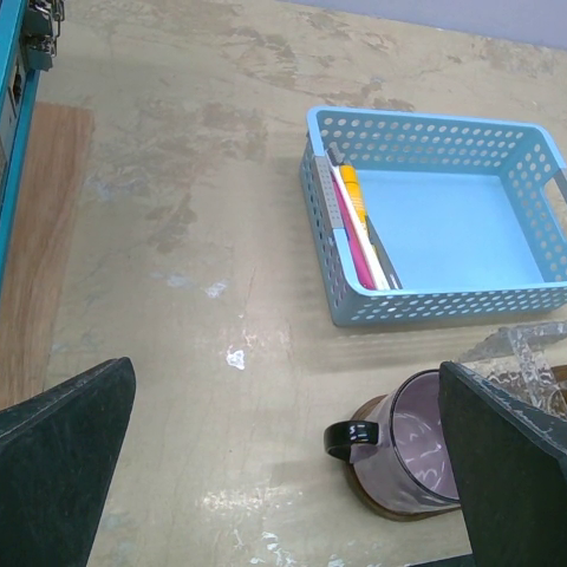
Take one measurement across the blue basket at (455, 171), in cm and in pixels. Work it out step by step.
Physical size ≈ 22.0 cm
Edges: (452, 116), (465, 317)
Size in pixels = √((465 − 452)² + (317 − 116)²) = 201 px
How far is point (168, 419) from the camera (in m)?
0.405
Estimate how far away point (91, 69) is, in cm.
55.6
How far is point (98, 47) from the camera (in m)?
0.574
